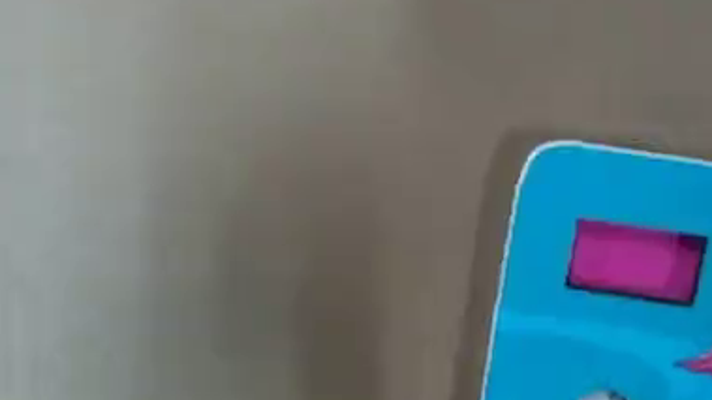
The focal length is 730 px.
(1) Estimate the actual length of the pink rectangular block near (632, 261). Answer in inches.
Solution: Maybe 1 inch.
